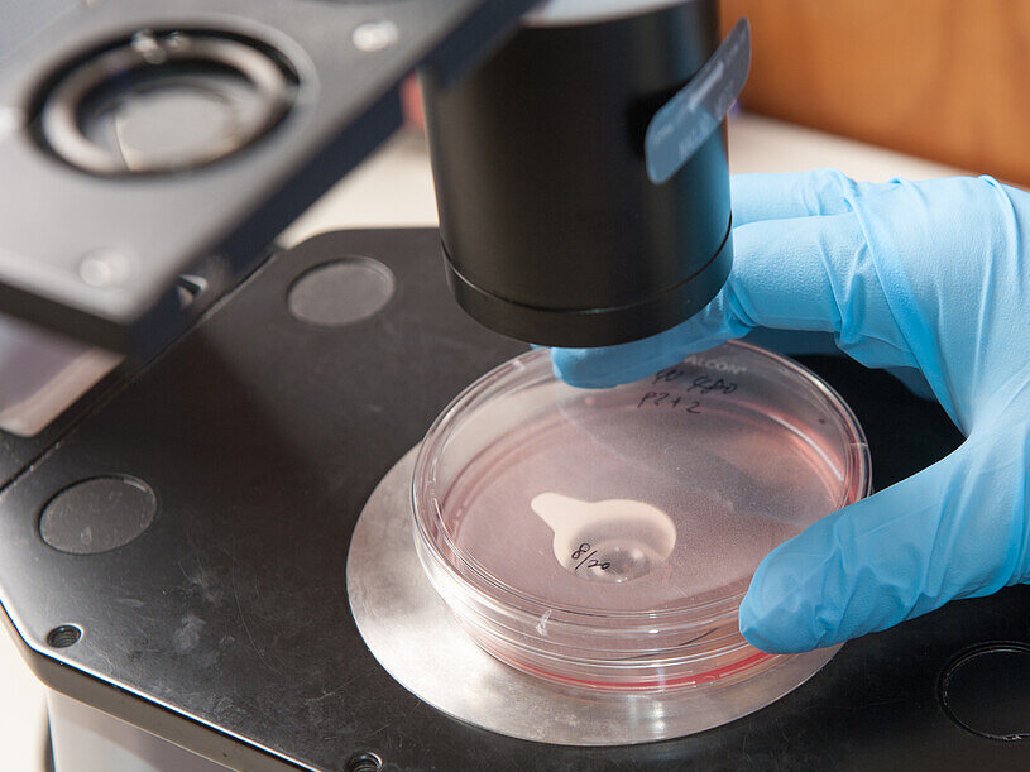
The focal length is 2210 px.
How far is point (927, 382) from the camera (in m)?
0.489
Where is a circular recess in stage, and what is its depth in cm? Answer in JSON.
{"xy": [1006, 691], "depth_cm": 42.7}
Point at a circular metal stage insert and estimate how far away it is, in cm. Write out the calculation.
Location: (498, 686)
Edge pixels: (348, 585), (745, 715)
Span in pixels = sqrt((745 - 348)**2 + (715 - 585)**2) = 418 px
Physical span ~ 8.2 cm
Depth = focal length * physical span / span in pixels = 2210 * 8.2 / 418 = 43.4 cm
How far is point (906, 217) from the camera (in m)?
0.474
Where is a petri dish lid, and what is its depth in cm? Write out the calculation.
Location: (626, 500)
Edge pixels: (421, 555), (863, 442)
Span in pixels = sqrt((863 - 421)**2 + (555 - 442)**2) = 456 px
Physical span ~ 9.6 cm
Depth = focal length * physical span / span in pixels = 2210 * 9.6 / 456 = 46.5 cm
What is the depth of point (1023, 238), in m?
0.469
